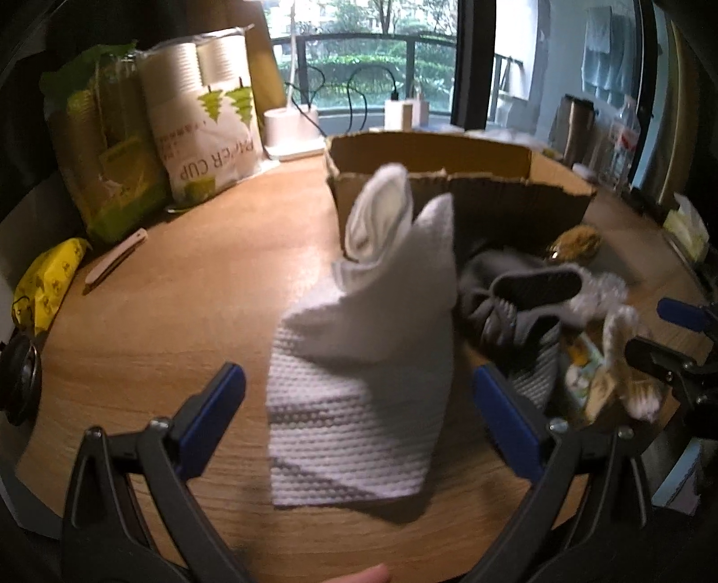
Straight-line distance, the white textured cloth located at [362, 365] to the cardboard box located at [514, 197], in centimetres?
17.0

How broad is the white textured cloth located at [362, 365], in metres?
0.106

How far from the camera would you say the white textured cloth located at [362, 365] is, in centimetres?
15.0

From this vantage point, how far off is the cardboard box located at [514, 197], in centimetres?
18.2

